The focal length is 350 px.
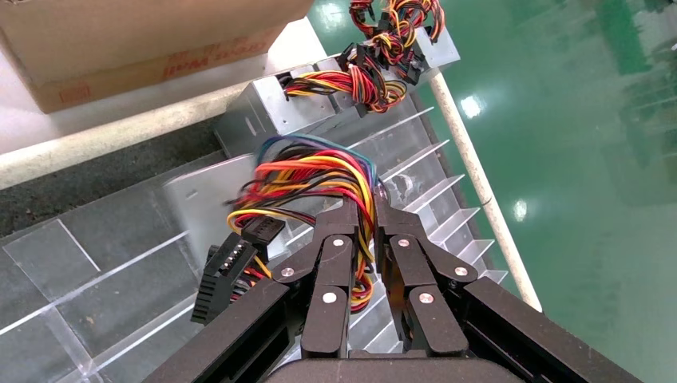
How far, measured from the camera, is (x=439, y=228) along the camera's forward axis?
658 millimetres

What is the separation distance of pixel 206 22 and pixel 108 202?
245 mm

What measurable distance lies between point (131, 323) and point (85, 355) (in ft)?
0.156

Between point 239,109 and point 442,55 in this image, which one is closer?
point 239,109

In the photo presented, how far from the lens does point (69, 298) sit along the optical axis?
1.162 ft

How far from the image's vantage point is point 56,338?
1.138 ft

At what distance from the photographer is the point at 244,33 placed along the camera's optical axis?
51.3 centimetres

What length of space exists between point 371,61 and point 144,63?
30.1 cm

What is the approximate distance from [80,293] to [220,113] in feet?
0.799

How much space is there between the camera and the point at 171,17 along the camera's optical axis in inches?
15.07

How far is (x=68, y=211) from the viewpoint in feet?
1.211

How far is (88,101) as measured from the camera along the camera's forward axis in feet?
1.585

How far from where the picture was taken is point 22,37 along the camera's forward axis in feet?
0.975

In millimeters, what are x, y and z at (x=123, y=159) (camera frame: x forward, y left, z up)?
(391, 246, 41)

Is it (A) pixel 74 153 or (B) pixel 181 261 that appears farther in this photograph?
(B) pixel 181 261

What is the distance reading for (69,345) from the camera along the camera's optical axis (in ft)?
1.152

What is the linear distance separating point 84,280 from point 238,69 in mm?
405

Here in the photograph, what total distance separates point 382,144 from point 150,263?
15.77 inches

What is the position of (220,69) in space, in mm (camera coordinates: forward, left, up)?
(593, 206, 215)

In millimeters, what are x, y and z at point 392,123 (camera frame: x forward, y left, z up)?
(632, -93, 131)
